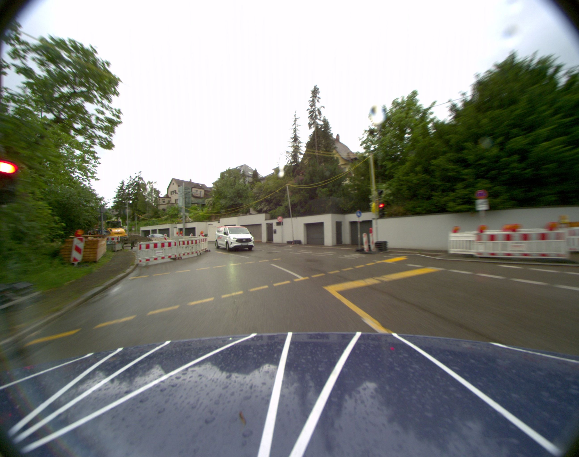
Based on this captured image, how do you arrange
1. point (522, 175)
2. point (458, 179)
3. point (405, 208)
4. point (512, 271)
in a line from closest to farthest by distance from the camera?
point (512, 271) < point (522, 175) < point (458, 179) < point (405, 208)

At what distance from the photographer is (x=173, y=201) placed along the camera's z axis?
62383 millimetres

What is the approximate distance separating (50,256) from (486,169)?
18707 mm

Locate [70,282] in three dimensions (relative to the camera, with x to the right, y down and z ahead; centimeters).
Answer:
(-695, 164, 641)

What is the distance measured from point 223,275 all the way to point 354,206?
14.1 metres

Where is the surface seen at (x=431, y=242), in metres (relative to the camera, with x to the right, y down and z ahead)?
(8.10, 0.67, 11.72)

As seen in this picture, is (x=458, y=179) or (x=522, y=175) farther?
(x=458, y=179)

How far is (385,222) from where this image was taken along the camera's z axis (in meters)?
13.7

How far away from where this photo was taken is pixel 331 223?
17.4 m

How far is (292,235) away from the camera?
68.1ft

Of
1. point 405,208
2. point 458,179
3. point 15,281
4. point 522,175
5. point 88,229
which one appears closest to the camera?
point 15,281

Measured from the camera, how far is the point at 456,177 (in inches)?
403

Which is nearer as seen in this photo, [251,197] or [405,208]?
[405,208]

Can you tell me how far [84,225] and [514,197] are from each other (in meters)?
23.6

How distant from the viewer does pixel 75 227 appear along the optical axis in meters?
13.7

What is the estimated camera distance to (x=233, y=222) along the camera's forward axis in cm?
2861

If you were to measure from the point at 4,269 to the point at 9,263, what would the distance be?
0.89 metres

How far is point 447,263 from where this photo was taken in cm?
822

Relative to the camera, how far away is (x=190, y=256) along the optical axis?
12.4 metres

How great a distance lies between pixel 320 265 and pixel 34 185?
32.4 feet

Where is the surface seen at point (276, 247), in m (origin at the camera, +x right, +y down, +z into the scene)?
(-1.28, 1.54, 18.76)

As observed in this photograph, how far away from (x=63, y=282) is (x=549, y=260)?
15504 millimetres
